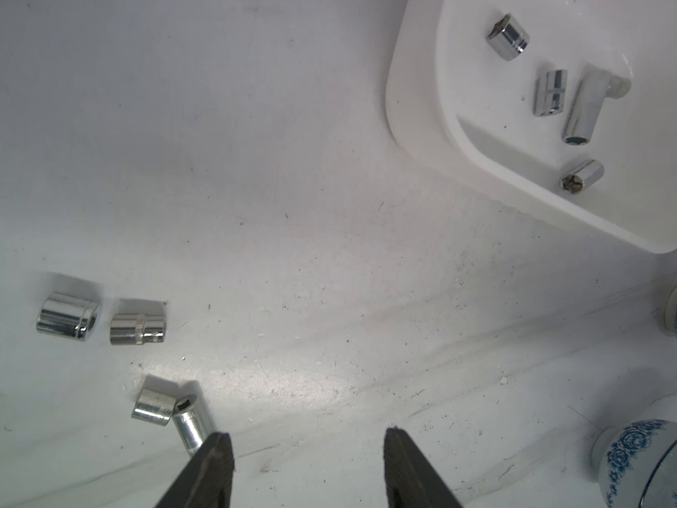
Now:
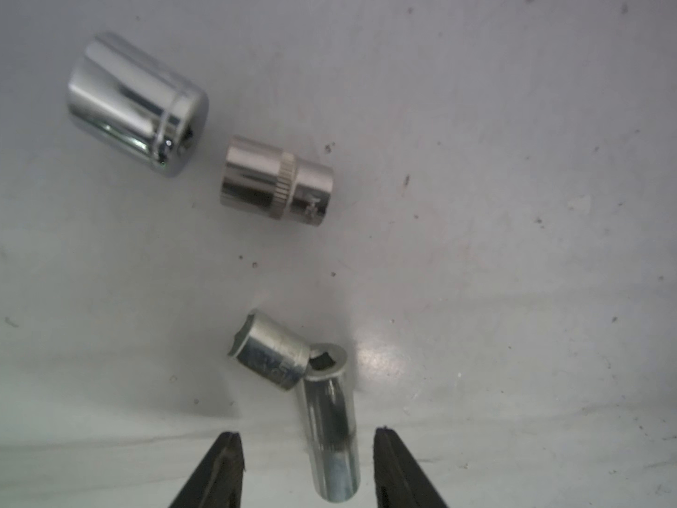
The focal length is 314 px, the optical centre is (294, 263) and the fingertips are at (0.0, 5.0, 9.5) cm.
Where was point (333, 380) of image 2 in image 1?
[186, 413]
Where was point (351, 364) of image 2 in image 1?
[202, 402]
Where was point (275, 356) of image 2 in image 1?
[154, 409]
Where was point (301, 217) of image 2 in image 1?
[152, 341]
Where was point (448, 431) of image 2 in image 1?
[278, 425]
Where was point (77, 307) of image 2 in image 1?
[44, 412]
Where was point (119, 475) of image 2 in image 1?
[81, 506]
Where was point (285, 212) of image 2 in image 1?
[144, 341]
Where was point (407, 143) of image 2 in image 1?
[203, 291]
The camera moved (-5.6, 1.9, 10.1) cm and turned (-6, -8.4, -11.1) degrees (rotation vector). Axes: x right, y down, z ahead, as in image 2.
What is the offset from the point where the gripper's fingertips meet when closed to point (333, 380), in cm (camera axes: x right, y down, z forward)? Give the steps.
In image 1: (186, 413)
Lens distortion: small
Corrected for the turn = (186, 413) rotated by (6, 8.4, 11.1) degrees = (217, 352)
Parallax in x = 217 - 333 = -116 px
Pixels from centre = 217 - 294 = -77 px
Depth = (focal length × move right - pixels from centre × move ahead) / parallax = (314 × (-5.6) - (-77) × 10.1) / (-116) = (-1758.4 - (-777.7)) / (-116) = -980.7 / (-116) = 8.5 cm
Right of the camera ≈ 1.0 cm
Down from the camera ≈ 3.0 cm
From the fingertips = (right, down, depth) - fingertips = (1.0, 3.0, 8.5) - (0.0, 5.0, 9.5) = (1.0, -2.0, -1.0) cm
Between the fingers? no
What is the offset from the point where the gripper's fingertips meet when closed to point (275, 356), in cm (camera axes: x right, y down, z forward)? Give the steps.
In image 1: (154, 409)
Lens distortion: small
Corrected for the turn = (154, 409) rotated by (6, 8.4, 11.1) degrees = (190, 342)
Parallax in x = 190 - 275 = -85 px
Pixels from centre = 190 - 294 = -104 px
Depth = (focal length × move right - pixels from centre × move ahead) / parallax = (314 × (-5.6) - (-104) × 10.1) / (-85) = (-1758.4 - (-1050.4)) / (-85) = -708 / (-85) = 8.3 cm
Right of the camera ≈ -0.5 cm
Down from the camera ≈ 2.3 cm
From the fingertips = (right, down, depth) - fingertips = (-0.5, 2.3, 8.3) - (0.0, 5.0, 9.5) = (-0.5, -2.7, -1.2) cm
Between the fingers? no
